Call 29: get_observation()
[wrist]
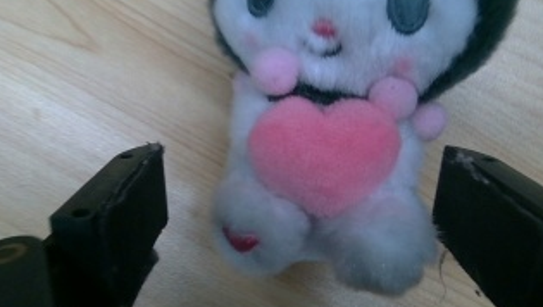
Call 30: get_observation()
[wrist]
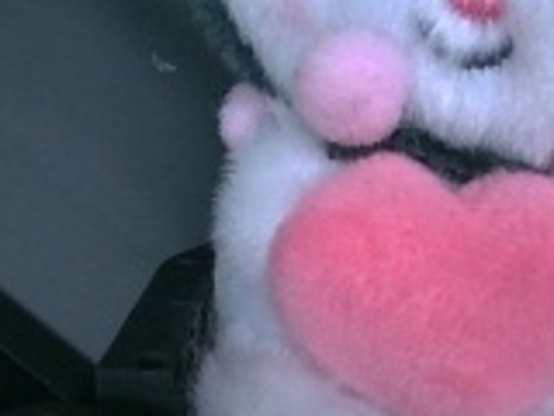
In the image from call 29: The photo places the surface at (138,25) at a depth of 12.1 centimeters.
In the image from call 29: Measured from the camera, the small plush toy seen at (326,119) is 7.6 centimeters away.
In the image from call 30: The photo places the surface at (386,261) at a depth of 6.1 centimeters.
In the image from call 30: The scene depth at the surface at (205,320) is 8.7 centimeters.
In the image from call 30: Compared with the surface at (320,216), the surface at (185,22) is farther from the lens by 7.3 centimeters.
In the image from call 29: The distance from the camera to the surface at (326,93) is 7.9 centimeters.
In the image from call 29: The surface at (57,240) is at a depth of 6.4 centimeters.
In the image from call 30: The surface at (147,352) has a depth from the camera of 7.6 centimeters.
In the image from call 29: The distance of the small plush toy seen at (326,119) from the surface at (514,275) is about 4.5 centimeters.
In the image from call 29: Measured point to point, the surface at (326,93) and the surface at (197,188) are 6.4 centimeters apart.
